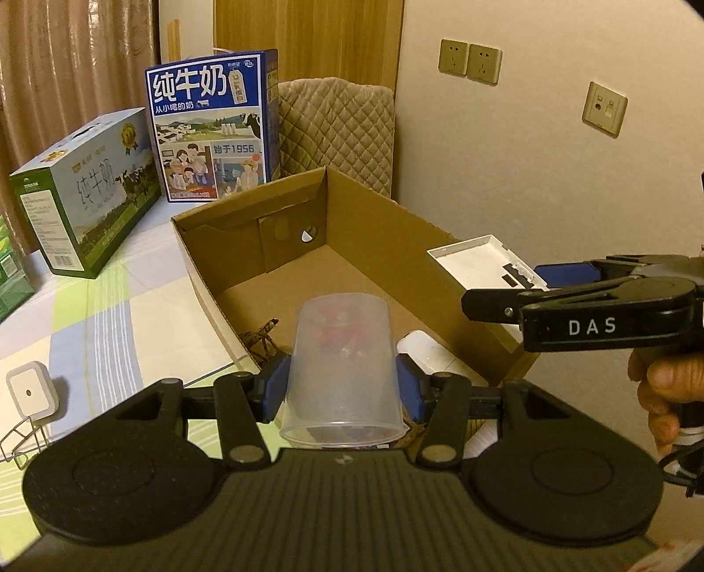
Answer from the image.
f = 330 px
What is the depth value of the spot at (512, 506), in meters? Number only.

0.041

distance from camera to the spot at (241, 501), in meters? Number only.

0.046

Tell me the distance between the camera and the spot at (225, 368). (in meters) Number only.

0.334

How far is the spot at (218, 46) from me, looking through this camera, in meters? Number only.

0.480

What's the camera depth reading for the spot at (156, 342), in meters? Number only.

0.347

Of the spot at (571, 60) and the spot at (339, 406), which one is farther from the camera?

spot at (571, 60)

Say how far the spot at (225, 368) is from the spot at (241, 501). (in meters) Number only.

0.314

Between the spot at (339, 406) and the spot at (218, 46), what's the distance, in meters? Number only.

0.660

